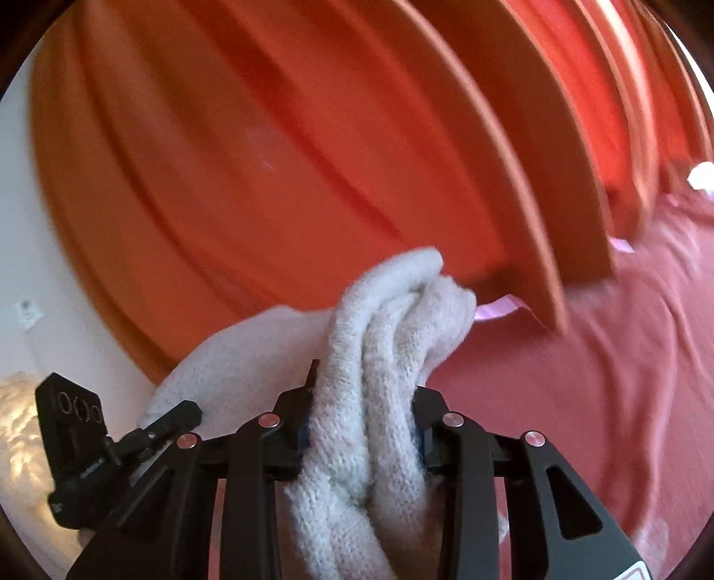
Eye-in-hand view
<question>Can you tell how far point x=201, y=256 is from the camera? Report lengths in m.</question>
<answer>0.429 m</answer>
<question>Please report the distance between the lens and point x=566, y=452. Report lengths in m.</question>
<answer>0.175 m</answer>
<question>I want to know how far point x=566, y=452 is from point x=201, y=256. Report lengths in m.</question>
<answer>0.585 m</answer>
